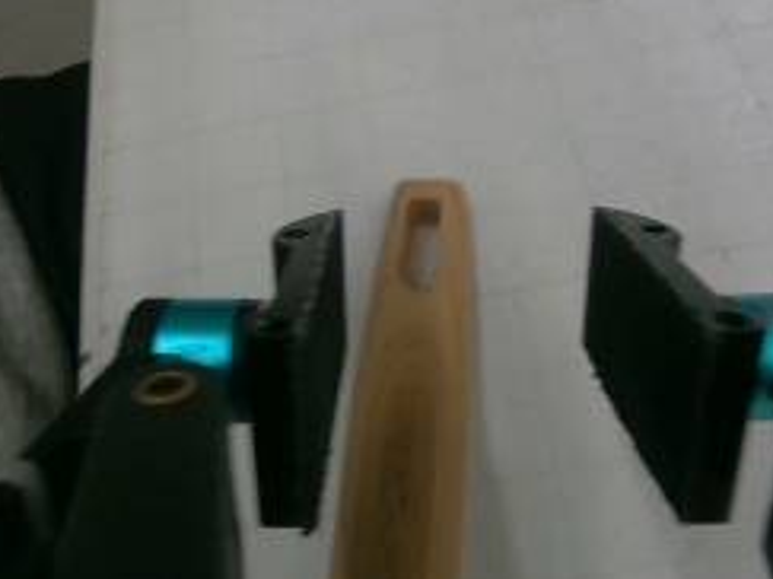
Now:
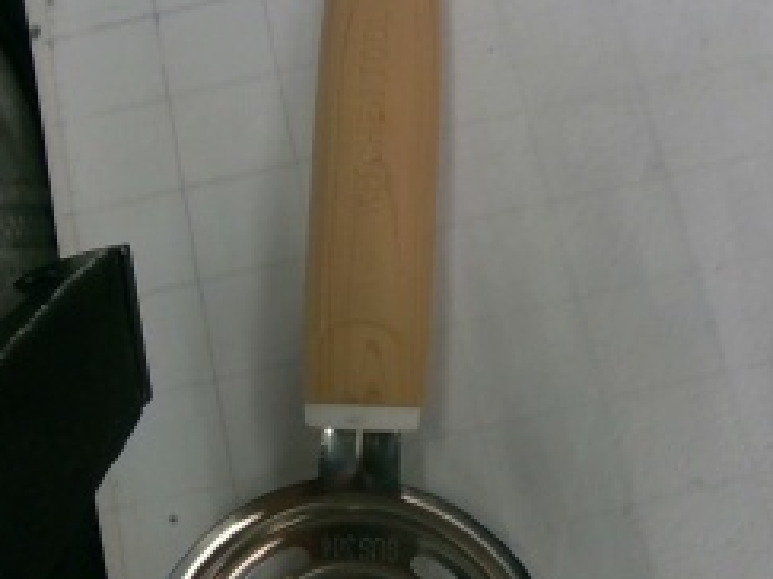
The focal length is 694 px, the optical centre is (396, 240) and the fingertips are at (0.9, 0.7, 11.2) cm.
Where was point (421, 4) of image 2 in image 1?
[450, 370]
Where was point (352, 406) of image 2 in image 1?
out of view
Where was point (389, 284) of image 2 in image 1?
out of view
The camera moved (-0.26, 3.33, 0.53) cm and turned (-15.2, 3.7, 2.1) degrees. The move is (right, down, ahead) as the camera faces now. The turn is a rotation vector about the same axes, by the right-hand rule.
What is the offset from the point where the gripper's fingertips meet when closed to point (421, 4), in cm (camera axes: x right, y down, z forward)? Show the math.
Same point in image 1: (450, 370)
Lens distortion: small
Corrected for the turn = (450, 370) rotated by (15.2, -3.7, -2.1) degrees = (406, 183)
Shift in y = 183 - 4 = 179 px
Pixels from centre = 183 - 240 = -57 px
Depth = (focal length * move down - pixels from centre * move ahead) / shift = (694 * 3.33 - (-57) * 0.53) / 179 = (2311.02 - (-30.21)) / 179 = 2341.23 / 179 = 13.1 cm
Right of the camera = (x - centre x) * depth / focal length = (421 - 396) * 13.1 / 694 = 0.5 cm
Down from the camera = (y - centre y) * depth / focal length = (4 - 240) * 13.1 / 694 = -4.5 cm
From the fingertips = (right, down, depth) - fingertips = (0.5, -4.5, 13.1) - (0.9, 0.7, 11.2) = (-0.4, -5.2, 1.9) cm
Would closing now pinch that exact spot? no
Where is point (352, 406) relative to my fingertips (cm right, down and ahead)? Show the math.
Same point in image 1: out of view, so can't triangulate
Depth ~ 11.9 cm
Right of the camera = (x - centre x) * depth / focal length = (352 - 396) * 11.9 / 694 = -0.8 cm
Down from the camera = (y - centre y) * depth / focal length = (406 - 240) * 11.9 / 694 = 2.8 cm
From the fingertips = (right, down, depth) - fingertips = (-0.8, 2.8, 11.9) - (0.9, 0.7, 11.2) = (-1.7, 2.1, 0.7) cm
Would closing now pinch that exact spot? no
